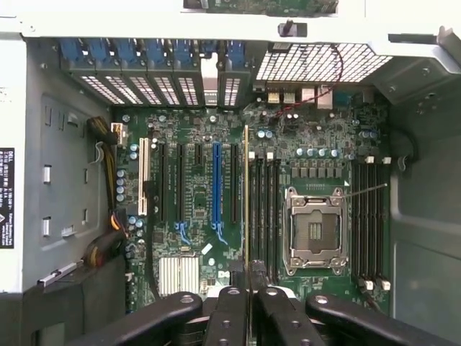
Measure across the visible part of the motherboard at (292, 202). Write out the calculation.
Real size ≈ 31.8 cm
Edge pixels: (117, 202), (387, 203)
Size in pixels = √((387 - 117)² + (203 - 202)²) = 270 px
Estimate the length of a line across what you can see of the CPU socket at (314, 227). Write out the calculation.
Real size ≈ 8.2 cm
Edge pixels: (314, 196), (314, 267)
Size in pixels = 267 - 196 = 71 px
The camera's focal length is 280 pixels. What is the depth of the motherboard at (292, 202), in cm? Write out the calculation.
Depth = focal length · real size / size in pixels = 280 · 31.8 / 270 = 33.0 cm
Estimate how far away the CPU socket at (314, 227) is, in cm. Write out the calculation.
Depth = focal length · real size / size in pixels = 280 · 8.2 / 71 = 32.3 cm
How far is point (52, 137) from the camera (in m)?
0.212
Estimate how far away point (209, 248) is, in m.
0.327
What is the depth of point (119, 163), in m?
0.325
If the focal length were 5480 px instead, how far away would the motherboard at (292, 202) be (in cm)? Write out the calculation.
Depth = focal length · real size / size in pixels = 5480 · 31.8 / 270 = 645.4 cm
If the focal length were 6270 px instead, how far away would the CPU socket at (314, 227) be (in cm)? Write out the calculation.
Depth = focal length · real size / size in pixels = 6270 · 8.2 / 71 = 724.1 cm
